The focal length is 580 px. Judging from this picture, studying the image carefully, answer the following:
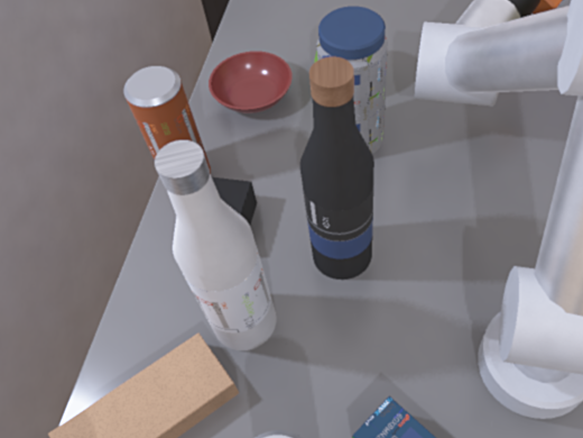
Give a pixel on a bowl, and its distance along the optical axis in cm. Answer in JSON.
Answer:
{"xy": [250, 81], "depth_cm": 73.3}

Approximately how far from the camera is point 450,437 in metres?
0.466

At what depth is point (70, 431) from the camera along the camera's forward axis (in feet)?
1.568

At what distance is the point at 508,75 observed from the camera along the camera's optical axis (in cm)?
44.4

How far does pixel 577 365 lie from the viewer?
393 mm

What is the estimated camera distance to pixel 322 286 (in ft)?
1.839

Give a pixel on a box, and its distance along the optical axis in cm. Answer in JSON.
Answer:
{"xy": [141, 417], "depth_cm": 47.8}

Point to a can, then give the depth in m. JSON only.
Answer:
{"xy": [162, 108], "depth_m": 0.544}

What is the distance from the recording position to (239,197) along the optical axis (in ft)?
1.924

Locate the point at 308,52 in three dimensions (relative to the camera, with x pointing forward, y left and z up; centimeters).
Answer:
(76.1, -2.3, 21.4)

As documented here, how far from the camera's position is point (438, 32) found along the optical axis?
0.549 m

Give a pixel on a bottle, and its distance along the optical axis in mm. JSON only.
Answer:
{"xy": [215, 251], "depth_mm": 407}

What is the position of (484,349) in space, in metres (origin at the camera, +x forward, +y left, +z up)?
(0.473, -0.163, -0.110)

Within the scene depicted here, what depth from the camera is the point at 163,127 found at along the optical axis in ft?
1.843
